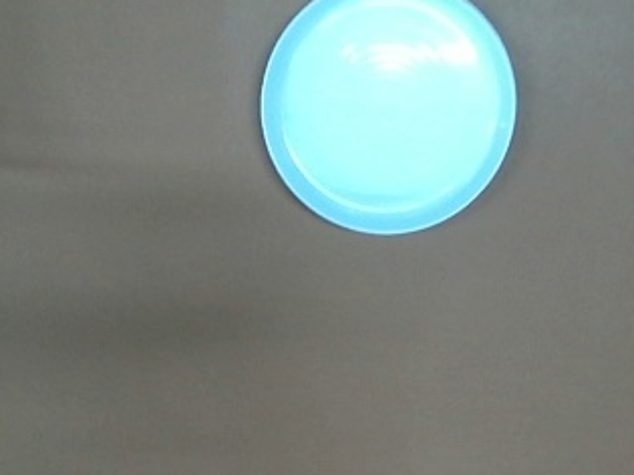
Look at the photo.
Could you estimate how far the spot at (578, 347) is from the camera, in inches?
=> From where the picture was taken, the spot at (578, 347) is about 24 inches away.
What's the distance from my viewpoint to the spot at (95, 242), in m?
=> Measured from the camera, the spot at (95, 242) is 0.60 metres away.
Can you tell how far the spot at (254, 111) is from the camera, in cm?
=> In this image, the depth of the spot at (254, 111) is roughly 58 centimetres.
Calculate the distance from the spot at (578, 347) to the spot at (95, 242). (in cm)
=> The real-world distance between the spot at (578, 347) and the spot at (95, 242) is approximately 39 centimetres.
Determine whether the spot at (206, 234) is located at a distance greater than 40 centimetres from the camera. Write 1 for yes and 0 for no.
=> 1
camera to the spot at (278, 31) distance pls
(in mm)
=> The spot at (278, 31) sits 568 millimetres from the camera.
